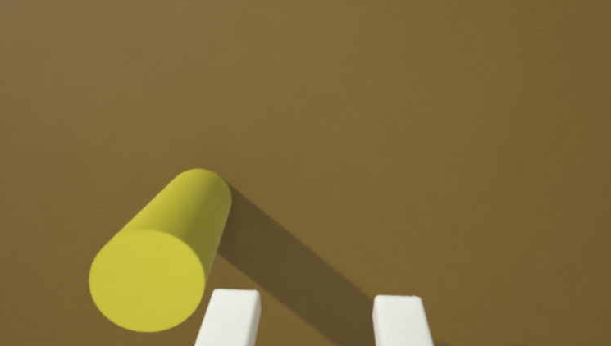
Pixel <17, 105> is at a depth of 7 inches.
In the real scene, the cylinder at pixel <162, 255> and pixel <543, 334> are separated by 10 inches, point to point.
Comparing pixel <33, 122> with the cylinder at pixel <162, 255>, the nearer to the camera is the cylinder at pixel <162, 255>.
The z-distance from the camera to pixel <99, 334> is 8 inches.
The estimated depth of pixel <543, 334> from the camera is 10 inches.
